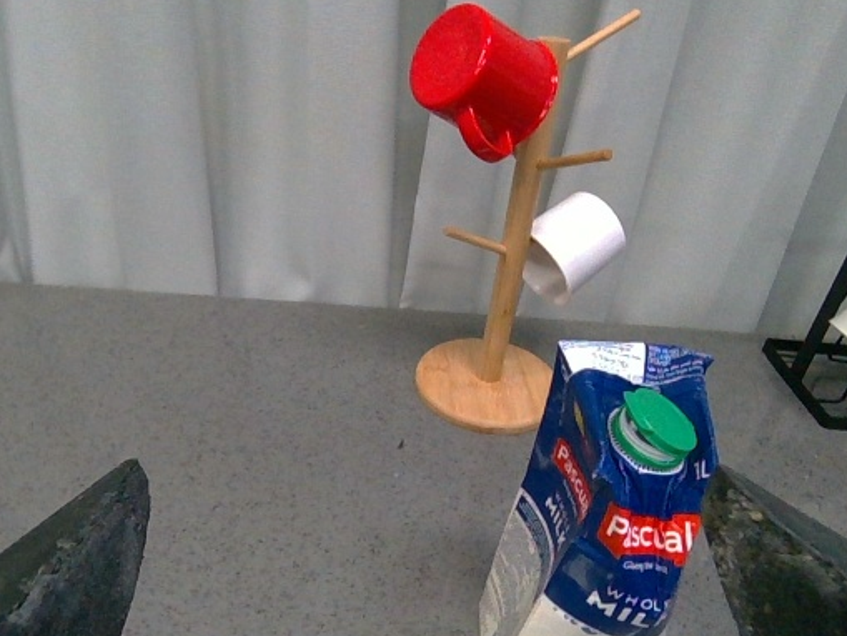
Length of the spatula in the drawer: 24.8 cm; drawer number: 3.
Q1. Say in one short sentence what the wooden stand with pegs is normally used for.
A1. It is used for hanging mugs.

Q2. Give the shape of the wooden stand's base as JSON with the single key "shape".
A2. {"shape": "round"}

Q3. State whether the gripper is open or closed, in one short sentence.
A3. The gripper is open.

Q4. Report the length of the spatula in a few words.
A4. 24.8 cm

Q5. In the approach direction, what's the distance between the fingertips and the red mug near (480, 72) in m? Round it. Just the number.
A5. 0.35

